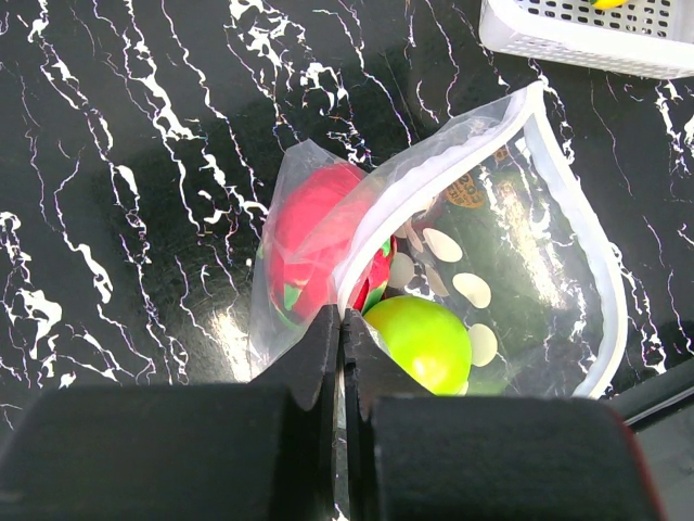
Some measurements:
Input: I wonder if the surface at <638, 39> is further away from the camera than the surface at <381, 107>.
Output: No.
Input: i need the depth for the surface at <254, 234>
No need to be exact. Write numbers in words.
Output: Fourteen inches.
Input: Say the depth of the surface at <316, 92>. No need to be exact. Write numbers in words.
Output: Fourteen inches.
